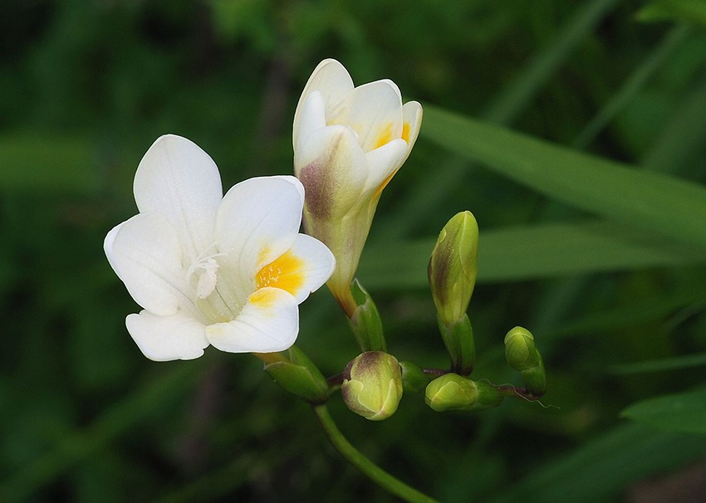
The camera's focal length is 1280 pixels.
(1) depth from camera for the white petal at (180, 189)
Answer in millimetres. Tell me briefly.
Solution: It's about 227 mm away.
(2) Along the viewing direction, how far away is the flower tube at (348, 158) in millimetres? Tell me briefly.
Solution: Estimated at 220 mm.
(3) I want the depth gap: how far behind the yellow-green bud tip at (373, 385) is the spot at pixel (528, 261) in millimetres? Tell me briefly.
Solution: It's 79 mm farther away.
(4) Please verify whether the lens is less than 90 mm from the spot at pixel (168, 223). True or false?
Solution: false
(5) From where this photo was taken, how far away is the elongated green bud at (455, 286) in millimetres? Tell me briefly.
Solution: 232 mm, roughly.
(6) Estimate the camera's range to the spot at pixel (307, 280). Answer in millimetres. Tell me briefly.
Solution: About 216 mm.
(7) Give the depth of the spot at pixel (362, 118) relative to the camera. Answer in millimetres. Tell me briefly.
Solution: It's about 229 mm away.
